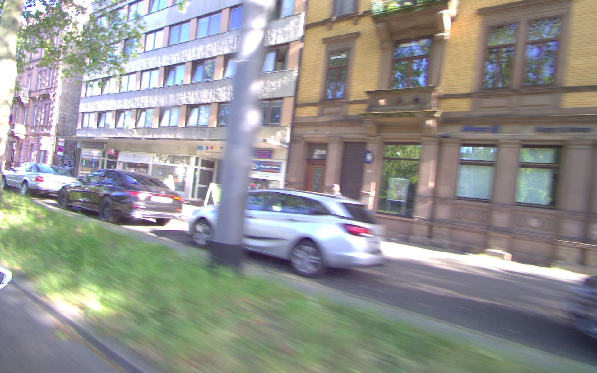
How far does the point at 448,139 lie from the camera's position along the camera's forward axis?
37.8 feet

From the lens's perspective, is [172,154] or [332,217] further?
[172,154]

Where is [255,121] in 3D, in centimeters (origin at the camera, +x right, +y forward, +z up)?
(-64, 446, 103)

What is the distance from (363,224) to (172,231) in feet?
19.6

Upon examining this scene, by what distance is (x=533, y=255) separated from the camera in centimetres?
1019

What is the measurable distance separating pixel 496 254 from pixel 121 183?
39.3ft

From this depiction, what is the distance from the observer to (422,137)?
1189 cm

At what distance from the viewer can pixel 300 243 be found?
18.9 feet

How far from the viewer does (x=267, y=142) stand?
14116mm

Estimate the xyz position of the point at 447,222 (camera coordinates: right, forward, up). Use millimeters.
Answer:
(5510, 11457, -974)

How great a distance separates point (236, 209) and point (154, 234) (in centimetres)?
455

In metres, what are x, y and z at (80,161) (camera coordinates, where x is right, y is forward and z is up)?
(-19.60, 27.38, 2.90)

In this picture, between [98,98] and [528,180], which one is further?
[98,98]

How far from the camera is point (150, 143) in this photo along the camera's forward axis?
810 inches

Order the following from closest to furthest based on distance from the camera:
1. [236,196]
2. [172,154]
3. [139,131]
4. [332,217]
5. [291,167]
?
[236,196] < [332,217] < [291,167] < [172,154] < [139,131]

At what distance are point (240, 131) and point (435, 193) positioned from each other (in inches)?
381

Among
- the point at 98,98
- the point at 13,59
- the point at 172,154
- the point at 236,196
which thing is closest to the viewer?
the point at 236,196

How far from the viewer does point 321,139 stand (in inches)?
577

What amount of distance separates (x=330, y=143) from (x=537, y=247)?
858 cm

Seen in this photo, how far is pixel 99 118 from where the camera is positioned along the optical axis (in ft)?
86.6

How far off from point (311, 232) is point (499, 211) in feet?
27.8

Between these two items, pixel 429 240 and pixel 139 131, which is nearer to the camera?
pixel 429 240

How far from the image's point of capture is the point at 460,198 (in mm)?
11623
